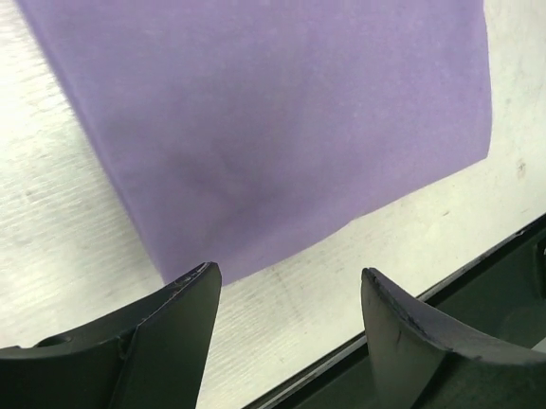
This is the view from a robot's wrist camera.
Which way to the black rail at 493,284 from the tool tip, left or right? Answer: The black rail at 493,284? right.
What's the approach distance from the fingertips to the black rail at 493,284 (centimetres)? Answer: Approximately 9.7 centimetres.
